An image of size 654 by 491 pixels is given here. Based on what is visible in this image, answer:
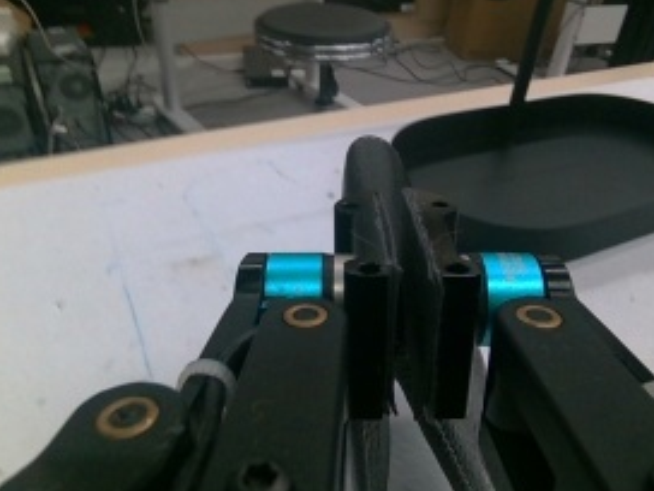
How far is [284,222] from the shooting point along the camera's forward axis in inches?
13.38

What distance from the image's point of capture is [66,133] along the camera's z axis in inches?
57.20

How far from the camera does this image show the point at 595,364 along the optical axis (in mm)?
63

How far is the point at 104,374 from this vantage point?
24.2 centimetres

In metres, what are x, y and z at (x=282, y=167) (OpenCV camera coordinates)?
(-0.033, -0.059, 0.396)

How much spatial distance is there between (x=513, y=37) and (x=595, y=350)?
2.767m

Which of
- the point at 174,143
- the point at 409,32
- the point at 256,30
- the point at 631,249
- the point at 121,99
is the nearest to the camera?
the point at 631,249

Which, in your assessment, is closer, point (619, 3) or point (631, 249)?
point (631, 249)

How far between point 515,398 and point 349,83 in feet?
7.769

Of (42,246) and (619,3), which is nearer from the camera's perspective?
(42,246)

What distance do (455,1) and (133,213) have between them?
2677 mm

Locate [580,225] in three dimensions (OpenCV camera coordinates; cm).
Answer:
(14.9, -1.2, 30.1)

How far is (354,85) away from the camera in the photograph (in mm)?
2299

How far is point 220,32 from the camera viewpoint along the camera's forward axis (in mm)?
1765

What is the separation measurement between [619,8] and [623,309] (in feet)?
7.514

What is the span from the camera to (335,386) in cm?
6.1

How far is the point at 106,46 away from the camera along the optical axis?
7.475 ft

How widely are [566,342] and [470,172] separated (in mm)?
349

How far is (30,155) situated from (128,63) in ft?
3.156

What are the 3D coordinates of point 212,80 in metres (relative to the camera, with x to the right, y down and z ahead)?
(-0.477, -0.692, 2.184)

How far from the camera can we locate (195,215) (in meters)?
0.343

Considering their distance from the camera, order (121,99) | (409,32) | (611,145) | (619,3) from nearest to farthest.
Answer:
1. (611,145)
2. (121,99)
3. (619,3)
4. (409,32)

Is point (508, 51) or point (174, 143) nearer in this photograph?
point (174, 143)
